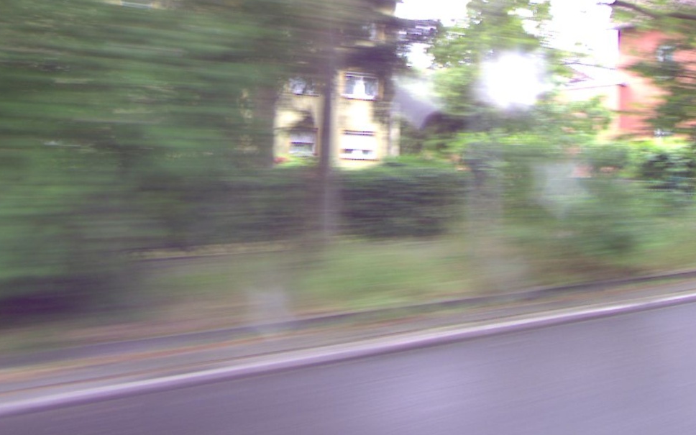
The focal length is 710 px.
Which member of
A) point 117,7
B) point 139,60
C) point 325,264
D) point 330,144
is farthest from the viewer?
point 330,144

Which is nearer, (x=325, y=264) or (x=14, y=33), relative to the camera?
(x=14, y=33)

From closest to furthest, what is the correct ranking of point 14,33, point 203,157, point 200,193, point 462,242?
1. point 14,33
2. point 203,157
3. point 200,193
4. point 462,242

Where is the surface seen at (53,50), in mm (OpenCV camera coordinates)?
(-1932, -1044, 4413)

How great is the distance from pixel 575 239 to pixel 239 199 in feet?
12.6

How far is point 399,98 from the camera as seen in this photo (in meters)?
18.3

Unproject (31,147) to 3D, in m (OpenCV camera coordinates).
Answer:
(-1.96, -0.41, 4.21)

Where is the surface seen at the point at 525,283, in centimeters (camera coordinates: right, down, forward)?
(174, 61, 728)

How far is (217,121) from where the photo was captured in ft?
16.7

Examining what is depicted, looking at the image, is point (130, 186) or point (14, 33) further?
point (130, 186)

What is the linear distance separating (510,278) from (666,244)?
3100 mm

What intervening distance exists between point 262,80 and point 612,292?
410 cm

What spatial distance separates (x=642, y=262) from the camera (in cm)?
847

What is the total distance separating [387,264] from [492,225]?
139 cm

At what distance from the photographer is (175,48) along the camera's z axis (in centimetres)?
468

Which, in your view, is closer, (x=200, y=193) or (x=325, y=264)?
(x=200, y=193)

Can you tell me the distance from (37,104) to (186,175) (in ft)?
5.08

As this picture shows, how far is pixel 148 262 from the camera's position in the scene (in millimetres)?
5305

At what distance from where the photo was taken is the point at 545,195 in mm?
8181

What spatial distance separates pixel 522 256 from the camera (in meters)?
7.44

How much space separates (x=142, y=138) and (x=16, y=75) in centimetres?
94

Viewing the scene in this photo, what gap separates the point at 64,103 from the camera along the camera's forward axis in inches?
169

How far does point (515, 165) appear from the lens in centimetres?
801
